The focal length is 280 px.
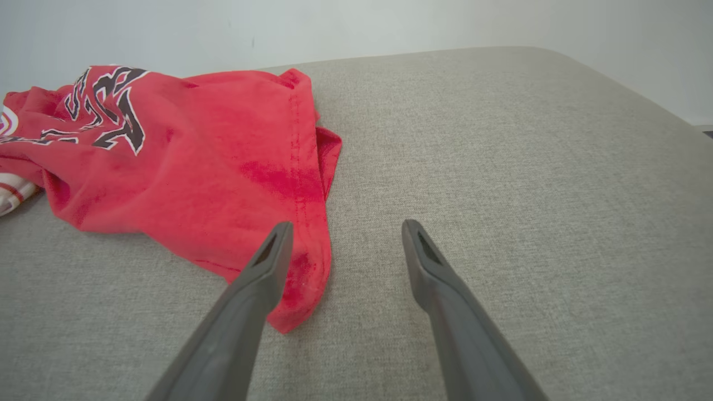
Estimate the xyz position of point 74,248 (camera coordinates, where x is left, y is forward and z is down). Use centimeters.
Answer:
(17.8, 16.4, 1.8)

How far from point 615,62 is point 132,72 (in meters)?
0.847

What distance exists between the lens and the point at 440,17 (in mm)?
503

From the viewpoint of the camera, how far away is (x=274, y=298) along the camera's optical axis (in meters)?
0.088

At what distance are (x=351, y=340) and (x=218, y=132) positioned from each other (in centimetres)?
16.3

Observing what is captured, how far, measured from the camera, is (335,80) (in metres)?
0.298

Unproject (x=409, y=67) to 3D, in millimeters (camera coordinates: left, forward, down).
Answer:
(-61, 316, -179)

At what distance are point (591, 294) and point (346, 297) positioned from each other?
0.118m

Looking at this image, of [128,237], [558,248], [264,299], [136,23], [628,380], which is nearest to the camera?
[264,299]

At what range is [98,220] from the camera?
158 millimetres

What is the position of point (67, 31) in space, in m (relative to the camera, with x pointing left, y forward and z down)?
(0.560, 0.486, -0.365)

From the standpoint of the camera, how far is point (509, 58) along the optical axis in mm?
332

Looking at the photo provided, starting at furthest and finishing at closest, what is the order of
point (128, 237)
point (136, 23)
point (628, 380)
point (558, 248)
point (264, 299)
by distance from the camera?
point (136, 23) → point (128, 237) → point (558, 248) → point (628, 380) → point (264, 299)

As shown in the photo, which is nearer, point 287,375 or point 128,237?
point 287,375

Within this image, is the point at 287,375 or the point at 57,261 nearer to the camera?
the point at 287,375

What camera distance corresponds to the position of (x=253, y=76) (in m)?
0.234

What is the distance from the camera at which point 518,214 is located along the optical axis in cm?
15.7

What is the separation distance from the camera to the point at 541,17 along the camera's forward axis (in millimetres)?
504

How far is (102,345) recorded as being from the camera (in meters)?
0.130

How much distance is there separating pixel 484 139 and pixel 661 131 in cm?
13.9

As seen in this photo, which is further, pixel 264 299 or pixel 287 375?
pixel 287 375

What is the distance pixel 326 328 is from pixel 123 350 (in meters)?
0.100

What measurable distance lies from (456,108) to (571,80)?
152mm
